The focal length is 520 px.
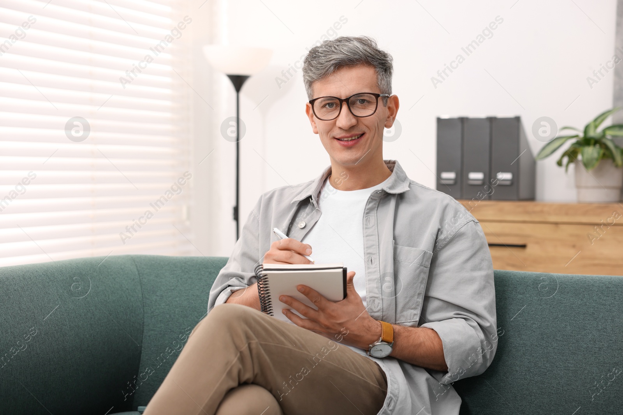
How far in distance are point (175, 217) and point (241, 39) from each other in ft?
4.14

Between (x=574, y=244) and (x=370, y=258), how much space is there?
1.24m

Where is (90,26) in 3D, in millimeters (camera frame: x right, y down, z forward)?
(-1131, -927, 2678)

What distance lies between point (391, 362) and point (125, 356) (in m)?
0.83

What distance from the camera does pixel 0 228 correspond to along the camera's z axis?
7.61 ft

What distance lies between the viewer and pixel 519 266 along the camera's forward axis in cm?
228

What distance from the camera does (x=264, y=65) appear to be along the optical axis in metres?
3.02

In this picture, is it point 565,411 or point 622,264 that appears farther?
point 622,264

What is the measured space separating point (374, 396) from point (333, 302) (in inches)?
9.0

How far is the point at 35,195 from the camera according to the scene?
8.09 ft

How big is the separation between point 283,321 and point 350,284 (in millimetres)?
178

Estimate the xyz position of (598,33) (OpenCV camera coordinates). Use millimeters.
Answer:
(1376, -835, 2510)

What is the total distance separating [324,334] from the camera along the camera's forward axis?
4.22 feet

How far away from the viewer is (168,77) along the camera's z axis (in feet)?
10.3

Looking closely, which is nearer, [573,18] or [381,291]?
[381,291]

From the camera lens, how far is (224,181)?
11.5 ft

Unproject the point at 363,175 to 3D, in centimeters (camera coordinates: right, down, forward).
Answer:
(15, -9, 151)

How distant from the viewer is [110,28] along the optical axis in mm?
2766

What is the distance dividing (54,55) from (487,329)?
2336 millimetres

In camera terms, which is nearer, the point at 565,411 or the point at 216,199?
the point at 565,411

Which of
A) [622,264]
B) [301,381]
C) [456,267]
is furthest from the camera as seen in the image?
[622,264]

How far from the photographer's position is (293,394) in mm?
1102

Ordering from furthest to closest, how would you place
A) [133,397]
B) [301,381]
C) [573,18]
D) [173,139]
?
[173,139], [573,18], [133,397], [301,381]
